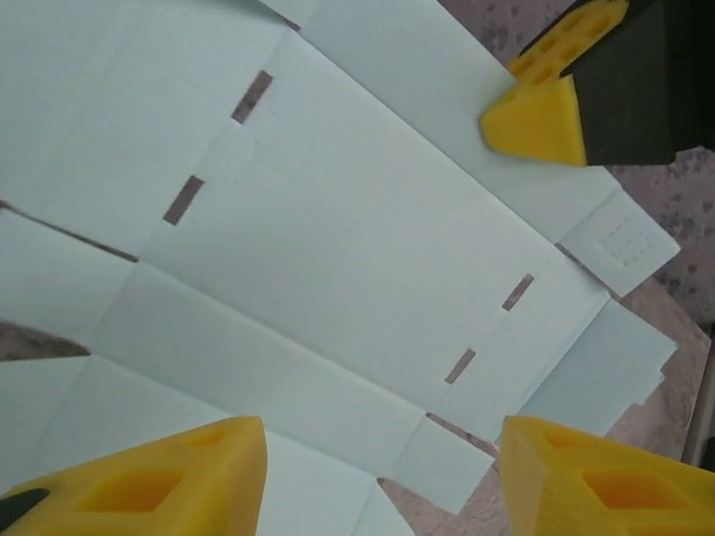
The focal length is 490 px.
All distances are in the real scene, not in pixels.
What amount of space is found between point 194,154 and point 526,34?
60.2 centimetres

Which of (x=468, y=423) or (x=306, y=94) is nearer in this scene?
(x=306, y=94)

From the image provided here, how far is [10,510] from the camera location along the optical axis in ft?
0.202

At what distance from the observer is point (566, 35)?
17.9 centimetres

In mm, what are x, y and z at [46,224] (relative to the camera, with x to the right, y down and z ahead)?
(-100, -14, 160)

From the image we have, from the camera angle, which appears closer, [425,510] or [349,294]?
[349,294]

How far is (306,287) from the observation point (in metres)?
0.200

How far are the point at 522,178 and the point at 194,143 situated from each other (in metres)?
0.128

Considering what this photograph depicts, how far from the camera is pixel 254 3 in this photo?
0.157 m

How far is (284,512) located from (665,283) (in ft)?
2.079

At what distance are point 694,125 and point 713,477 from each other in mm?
154

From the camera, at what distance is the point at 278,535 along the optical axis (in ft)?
0.700

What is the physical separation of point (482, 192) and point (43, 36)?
15.8cm

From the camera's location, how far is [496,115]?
18.1cm

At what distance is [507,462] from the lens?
8.8cm

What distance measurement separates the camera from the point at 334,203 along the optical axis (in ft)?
0.625

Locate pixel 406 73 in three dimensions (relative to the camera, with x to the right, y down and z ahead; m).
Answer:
(0.018, -0.071, 0.178)

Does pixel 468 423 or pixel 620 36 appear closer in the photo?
pixel 620 36

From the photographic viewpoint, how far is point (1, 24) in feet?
0.434

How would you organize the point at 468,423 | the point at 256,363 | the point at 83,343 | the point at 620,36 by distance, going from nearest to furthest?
the point at 620,36 → the point at 83,343 → the point at 256,363 → the point at 468,423

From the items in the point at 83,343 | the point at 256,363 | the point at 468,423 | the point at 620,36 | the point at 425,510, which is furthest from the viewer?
the point at 425,510

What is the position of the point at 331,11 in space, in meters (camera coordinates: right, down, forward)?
(-0.009, -0.087, 0.165)
